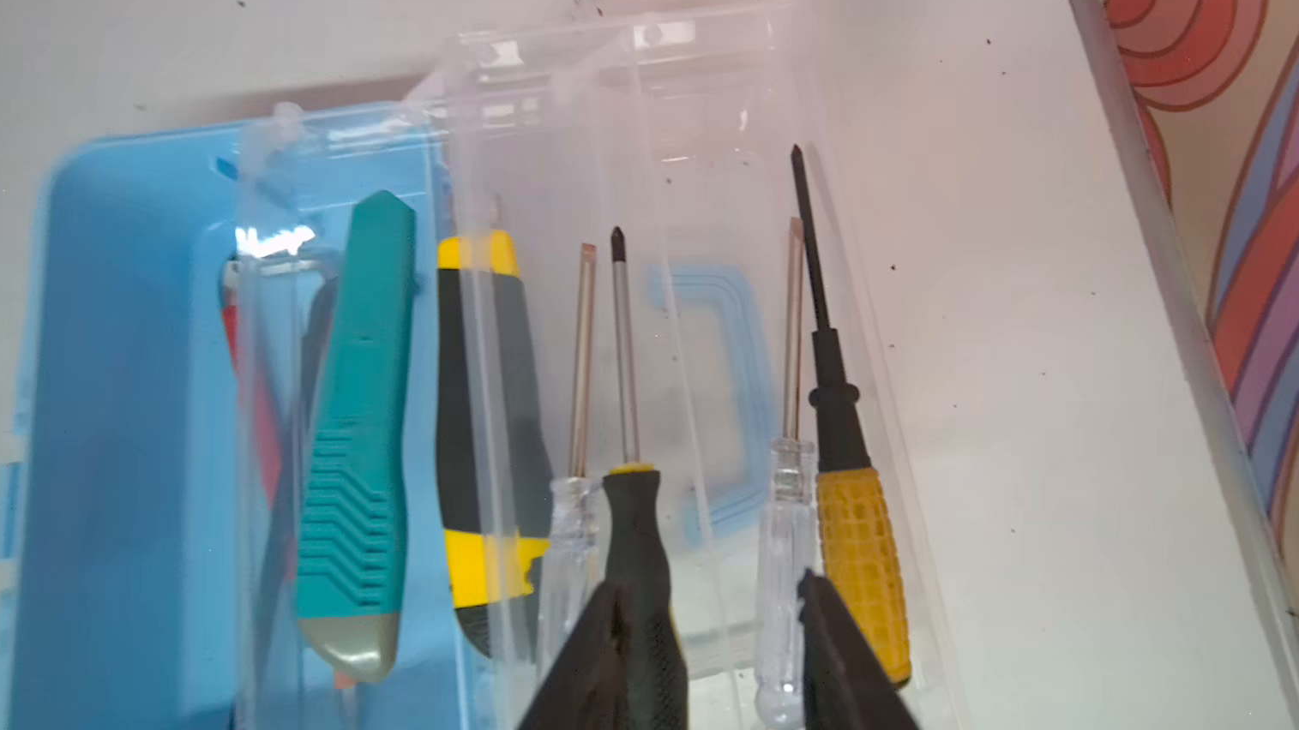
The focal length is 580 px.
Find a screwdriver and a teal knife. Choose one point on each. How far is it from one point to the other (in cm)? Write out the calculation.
Screwdriver: at (859, 543), depth ≈ 16.5 cm
Teal knife: at (351, 547), depth ≈ 19.2 cm
Gap across the image ≈ 16.3 cm
Depth gap = 19.2 - 16.5 = 2.7 cm
Straight-line distance = sqrt(gap across the image^2 + depth gap^2) = sqrt(16.3^2 + 2.7^2) = 16.5 cm
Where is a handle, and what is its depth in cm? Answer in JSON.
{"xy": [790, 514], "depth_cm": 17.3}
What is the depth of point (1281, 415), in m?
0.34
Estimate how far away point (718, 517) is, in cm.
28.6
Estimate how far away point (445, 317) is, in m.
0.21
